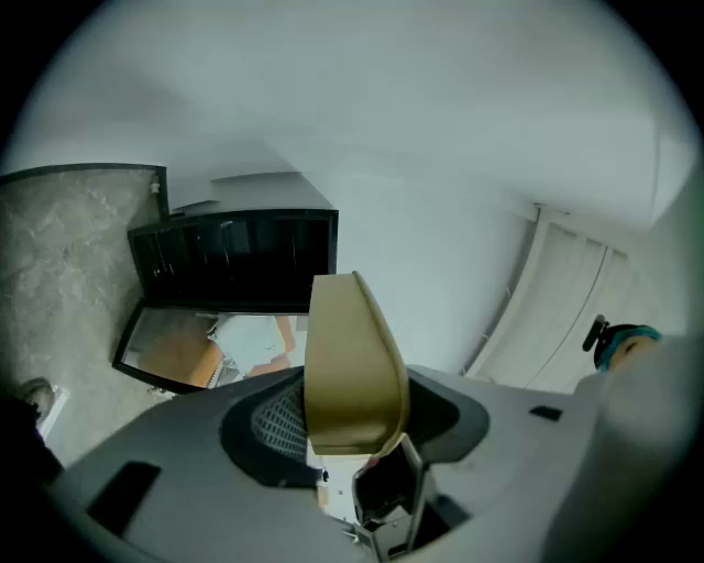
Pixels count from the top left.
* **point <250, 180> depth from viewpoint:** 71.0cm
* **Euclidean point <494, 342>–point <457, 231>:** 134.9cm
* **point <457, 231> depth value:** 96.2cm
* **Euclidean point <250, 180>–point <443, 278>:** 137.0cm
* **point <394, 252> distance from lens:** 99.8cm
